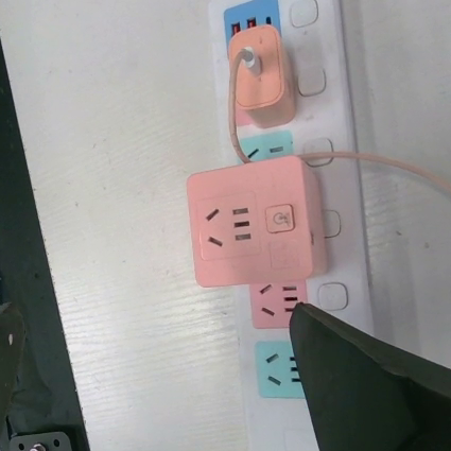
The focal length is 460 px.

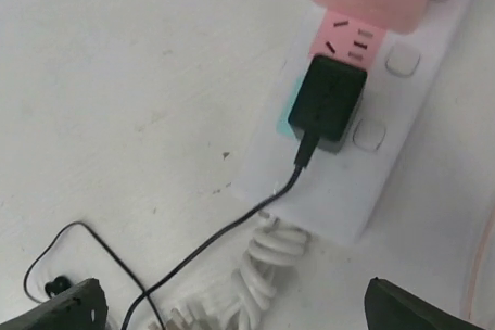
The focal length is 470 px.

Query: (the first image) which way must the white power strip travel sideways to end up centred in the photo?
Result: Left
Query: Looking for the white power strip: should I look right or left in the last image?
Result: Right
